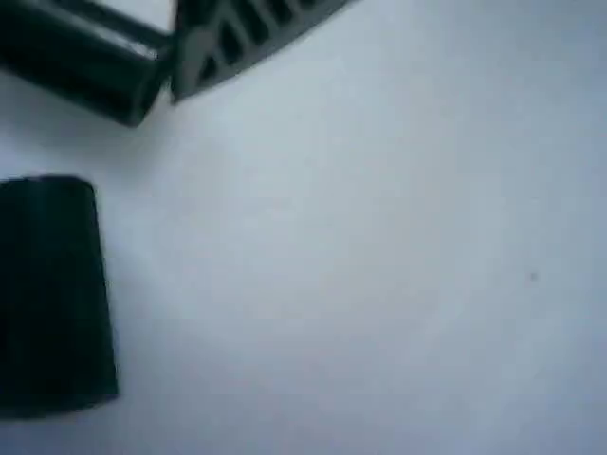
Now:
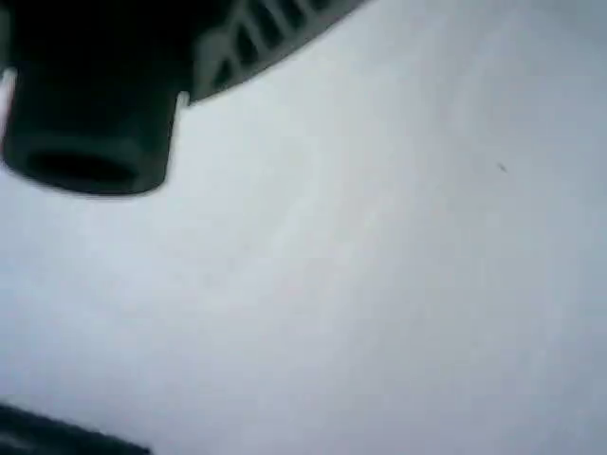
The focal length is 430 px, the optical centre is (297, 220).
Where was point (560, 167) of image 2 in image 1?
[603, 347]
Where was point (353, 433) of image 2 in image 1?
out of view
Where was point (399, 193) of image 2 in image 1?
[419, 359]
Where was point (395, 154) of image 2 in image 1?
[419, 316]
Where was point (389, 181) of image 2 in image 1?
[409, 344]
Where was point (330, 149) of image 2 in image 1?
[345, 302]
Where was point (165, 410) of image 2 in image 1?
out of view
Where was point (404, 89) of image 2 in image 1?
[440, 246]
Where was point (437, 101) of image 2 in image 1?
[476, 263]
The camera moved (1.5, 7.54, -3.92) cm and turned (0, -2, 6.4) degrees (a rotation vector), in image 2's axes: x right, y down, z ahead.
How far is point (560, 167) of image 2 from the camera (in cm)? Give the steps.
In image 1: (603, 347)
Lens distortion: small
With the camera's turn undone = (603, 347) rotated by (0, 2, -6.4) degrees = (639, 314)
Disparity in y = 314 - 167 = 147 px
Pixels from centre = 314 - 220 = 94 px
Depth = (focal length · move down - pixels from centre · move ahead) / disparity = (430 · 7.54 - 94 · (-3.92)) / 147 = (3242.2 - (-368.48)) / 147 = 3610.68 / 147 = 24.6 cm
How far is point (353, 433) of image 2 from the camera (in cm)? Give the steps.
In image 1: out of view, so can't triangulate
Depth by eye ≈ 28.0 cm
